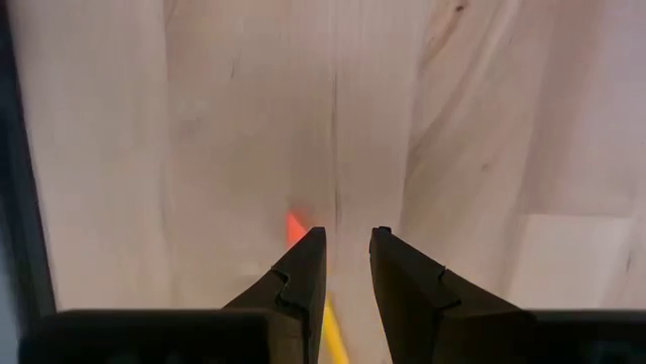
[request] Does forward motion of 3.8 cm put the gripper's fingertips on the far side of the point level with the yellow shaft at <332, 329>? Answer yes or no.
[reply] Yes
[request] What should the robot do to move the yellow shaft at <332, 329> to where the orange-and-yellow pencil at <295, 228> is? Give the distances along the camera's left/right, up/down and forward/back. Measure in centimetres.
[reply] Left 1.6 cm, up 4.6 cm and back 1.1 cm
